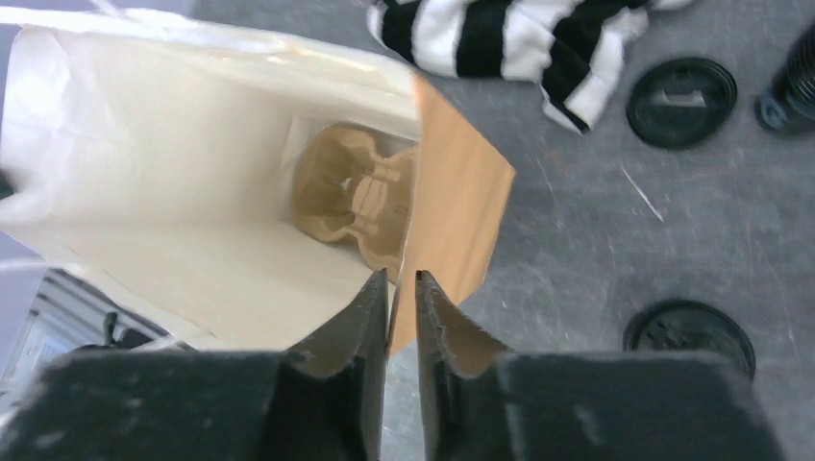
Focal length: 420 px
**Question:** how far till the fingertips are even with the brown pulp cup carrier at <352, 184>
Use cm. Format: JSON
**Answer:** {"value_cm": 20.2}

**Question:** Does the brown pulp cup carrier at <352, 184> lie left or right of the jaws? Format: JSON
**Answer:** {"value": "left"}

